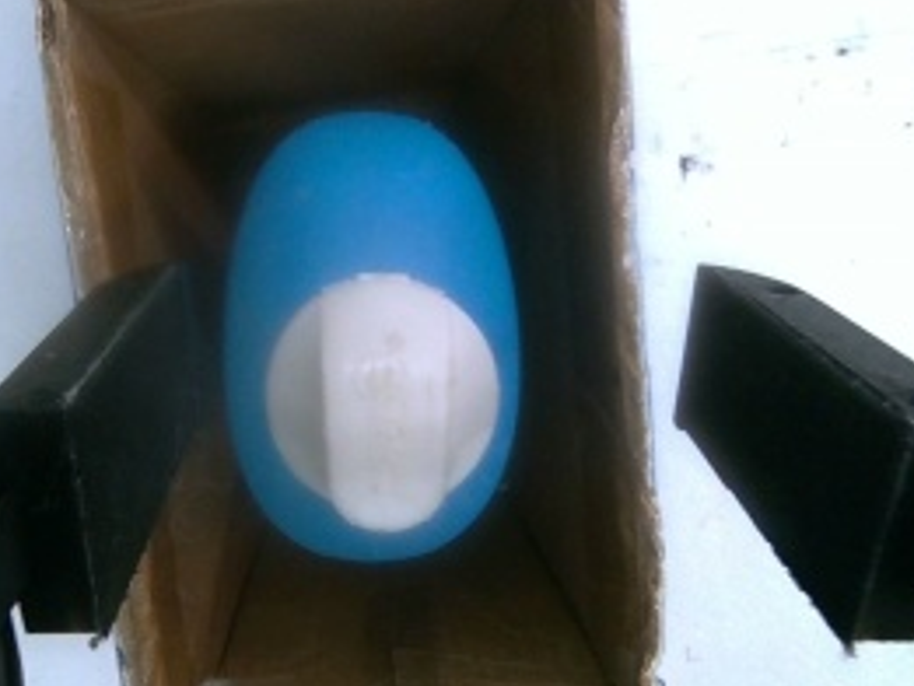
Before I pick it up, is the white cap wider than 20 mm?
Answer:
yep
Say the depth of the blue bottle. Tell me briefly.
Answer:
About 104 mm from the camera.
